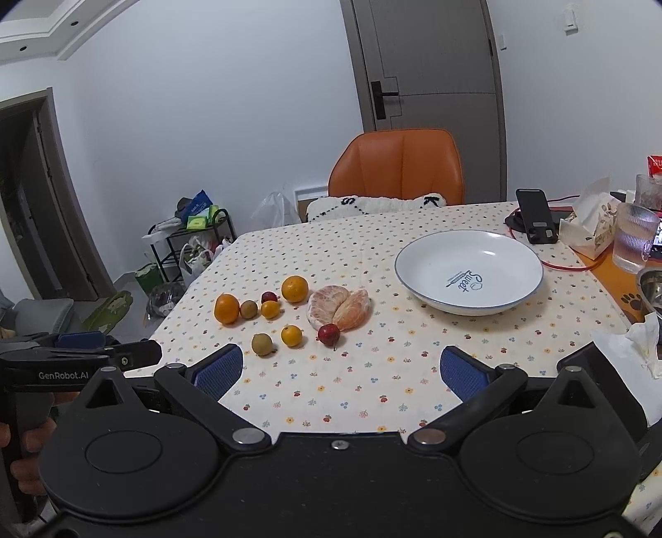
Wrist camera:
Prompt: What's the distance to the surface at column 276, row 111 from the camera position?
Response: Around 1683 mm.

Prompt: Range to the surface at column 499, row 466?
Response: Around 43 mm.

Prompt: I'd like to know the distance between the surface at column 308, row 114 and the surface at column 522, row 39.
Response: Around 1316 mm.

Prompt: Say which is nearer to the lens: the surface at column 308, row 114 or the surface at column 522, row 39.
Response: The surface at column 522, row 39.

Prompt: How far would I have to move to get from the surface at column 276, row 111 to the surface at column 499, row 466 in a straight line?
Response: Around 1982 mm.

